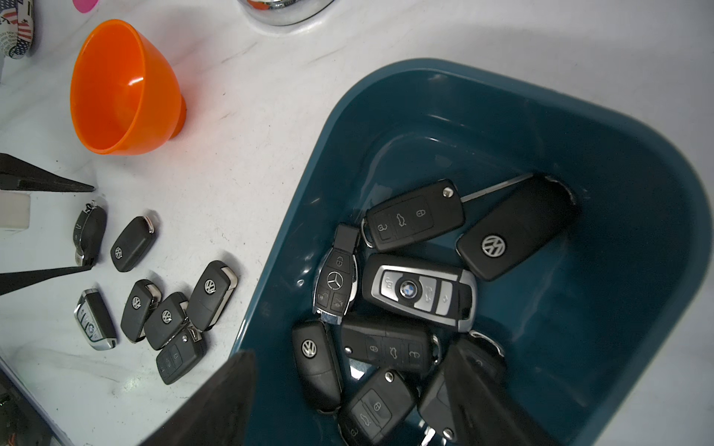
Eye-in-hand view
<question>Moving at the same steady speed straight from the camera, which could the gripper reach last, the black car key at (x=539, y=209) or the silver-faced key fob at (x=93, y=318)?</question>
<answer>the silver-faced key fob</answer>
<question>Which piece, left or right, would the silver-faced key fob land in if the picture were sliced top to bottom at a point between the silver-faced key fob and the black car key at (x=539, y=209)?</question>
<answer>left</answer>
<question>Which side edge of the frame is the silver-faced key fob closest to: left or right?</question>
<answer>left</answer>
